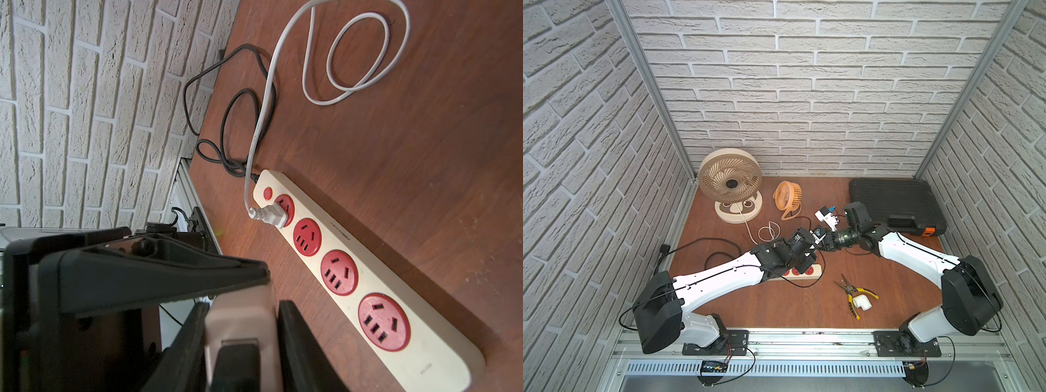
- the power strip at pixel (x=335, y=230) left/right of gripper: right
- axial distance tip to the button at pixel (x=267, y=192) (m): 0.203
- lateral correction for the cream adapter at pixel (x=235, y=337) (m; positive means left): 0.004
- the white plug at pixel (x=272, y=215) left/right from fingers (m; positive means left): -0.028
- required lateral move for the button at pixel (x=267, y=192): right
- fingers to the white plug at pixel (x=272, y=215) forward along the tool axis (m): 0.158
